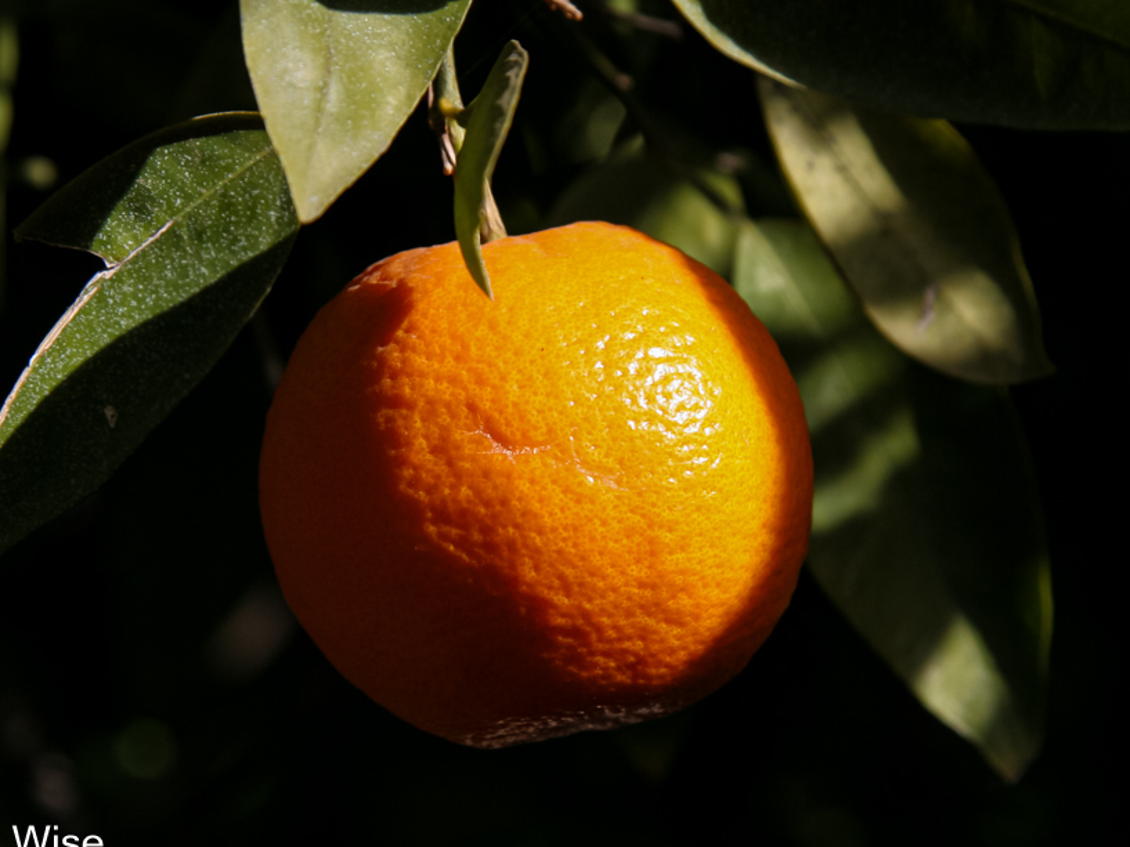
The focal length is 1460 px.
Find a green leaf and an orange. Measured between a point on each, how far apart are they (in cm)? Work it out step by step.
Green leaf: at (121, 329), depth ≈ 19.3 cm
Orange: at (538, 484), depth ≈ 18.6 cm
Gap in the image plane ≈ 5.9 cm
Depth gap = 19.3 - 18.6 = 0.7 cm
Total distance = sqrt(gap in the image plane^2 + depth gap^2) = sqrt(5.9^2 + 0.7^2) = 5.9 cm
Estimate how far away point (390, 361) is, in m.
0.19
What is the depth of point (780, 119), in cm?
25.2
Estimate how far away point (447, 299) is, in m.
0.20
